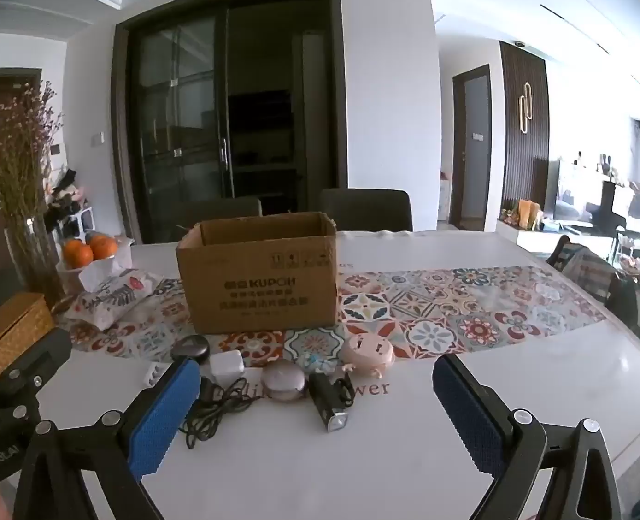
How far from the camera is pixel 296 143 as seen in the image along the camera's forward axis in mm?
1780

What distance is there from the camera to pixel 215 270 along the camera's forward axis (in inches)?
14.88

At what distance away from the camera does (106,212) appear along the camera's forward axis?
1638mm

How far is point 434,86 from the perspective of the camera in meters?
1.428

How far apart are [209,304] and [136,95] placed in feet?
6.448

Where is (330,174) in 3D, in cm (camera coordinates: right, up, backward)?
(6.9, 56.9, -184.3)

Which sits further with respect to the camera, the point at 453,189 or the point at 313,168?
the point at 453,189

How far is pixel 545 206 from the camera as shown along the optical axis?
242.2 centimetres

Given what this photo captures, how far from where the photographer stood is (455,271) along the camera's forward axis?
623 mm

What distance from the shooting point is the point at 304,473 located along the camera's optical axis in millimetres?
219

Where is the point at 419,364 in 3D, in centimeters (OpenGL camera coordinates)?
(13.8, -14.2, -35.7)

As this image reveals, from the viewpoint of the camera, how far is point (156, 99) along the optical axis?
1.479 m

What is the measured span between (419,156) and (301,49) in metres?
1.064

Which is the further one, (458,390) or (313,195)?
(313,195)

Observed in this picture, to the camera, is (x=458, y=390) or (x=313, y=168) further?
(x=313, y=168)

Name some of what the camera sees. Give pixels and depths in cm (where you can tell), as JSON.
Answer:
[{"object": "grey round case", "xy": [283, 380], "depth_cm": 30.7}, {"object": "patterned tissue pouch", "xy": [112, 297], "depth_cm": 44.4}, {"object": "open cardboard box", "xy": [261, 275], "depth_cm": 39.2}, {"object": "white charger cube", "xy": [225, 364], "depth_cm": 32.7}, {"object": "black oval case", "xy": [190, 348], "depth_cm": 35.4}, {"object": "woven basket", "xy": [6, 335]}]

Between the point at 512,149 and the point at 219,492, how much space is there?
3.191 meters

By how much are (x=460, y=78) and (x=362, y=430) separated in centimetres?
408.9
